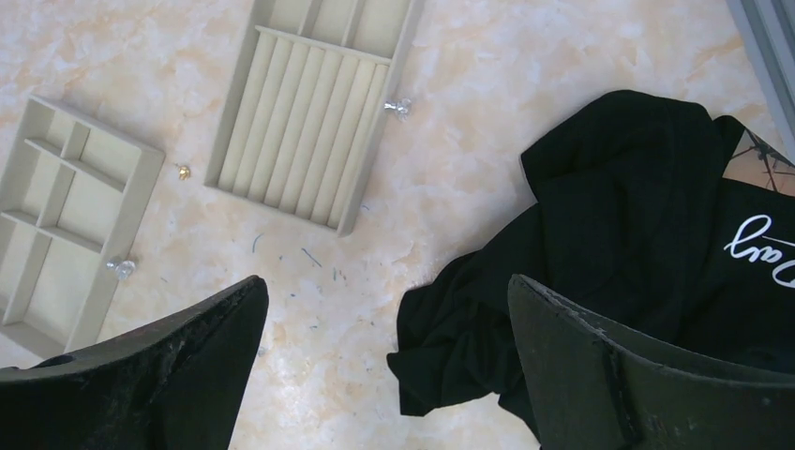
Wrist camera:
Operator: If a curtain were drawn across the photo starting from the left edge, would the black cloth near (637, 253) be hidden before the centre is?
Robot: no
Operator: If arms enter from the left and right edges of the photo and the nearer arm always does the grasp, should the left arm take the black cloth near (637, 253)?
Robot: no
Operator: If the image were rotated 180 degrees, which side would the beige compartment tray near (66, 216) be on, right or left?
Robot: right
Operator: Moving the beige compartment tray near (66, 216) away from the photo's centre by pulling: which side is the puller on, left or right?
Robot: left
